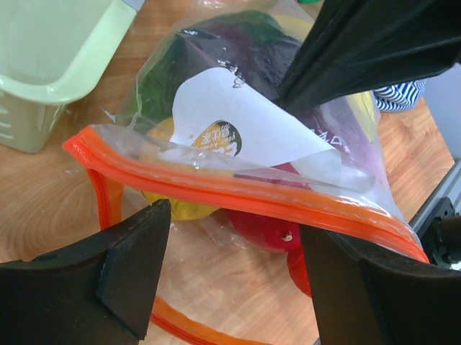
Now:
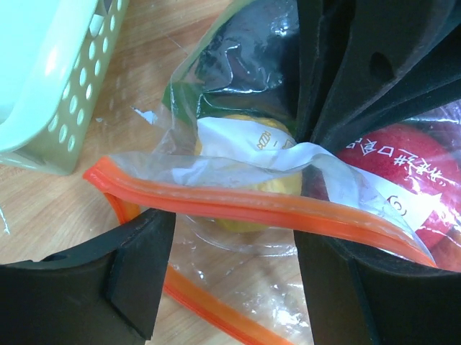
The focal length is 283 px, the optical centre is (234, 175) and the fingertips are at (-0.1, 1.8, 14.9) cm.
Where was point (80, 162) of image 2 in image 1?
[47, 143]
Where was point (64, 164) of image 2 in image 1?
[37, 140]
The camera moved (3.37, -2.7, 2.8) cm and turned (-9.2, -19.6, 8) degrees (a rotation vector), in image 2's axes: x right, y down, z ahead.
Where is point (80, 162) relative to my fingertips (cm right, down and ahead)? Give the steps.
Match in image 1: (47, 143)
Lens distortion: small
With the camera's turn undone = (47, 143) rotated by (9.2, 19.6, -8) degrees = (156, 121)
Shift in x = 156 - 80 = 76 px
Pixels from centre = 156 - 234 = -78 px
Depth = (focal length · move right - pixels from centre · move ahead) / shift = (283 · 3.37 - (-78) · 2.8) / 76 = (953.71 - (-218.4)) / 76 = 1172.11 / 76 = 15.4 cm
Right of the camera = (x - centre x) · depth / focal length = (80 - 234) · 15.4 / 283 = -8.4 cm
Down from the camera = (y - centre y) · depth / focal length = (162 - 175) · 15.4 / 283 = -0.7 cm
Offset = (right, down, depth) - fingertips = (-8.4, -0.7, 15.4) - (-0.1, 1.8, 14.9) = (-8.3, -2.5, 0.5) cm
Is that point where the fingertips would close? no
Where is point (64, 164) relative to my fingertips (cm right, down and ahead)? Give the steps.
Match in image 1: (37, 140)
Lens distortion: small
With the camera's turn undone = (37, 140) rotated by (9.2, 19.6, -8) degrees = (149, 120)
Shift in x = 149 - 64 = 85 px
Pixels from centre = 149 - 234 = -85 px
Depth = (focal length · move right - pixels from centre · move ahead) / shift = (283 · 3.37 - (-85) · 2.8) / 85 = (953.71 - (-238)) / 85 = 1191.71 / 85 = 14.0 cm
Right of the camera ≈ -8.6 cm
Down from the camera ≈ -0.5 cm
Offset = (right, down, depth) - fingertips = (-8.6, -0.5, 14.0) - (-0.1, 1.8, 14.9) = (-8.5, -2.3, -0.9) cm
Is that point where the fingertips would close? no
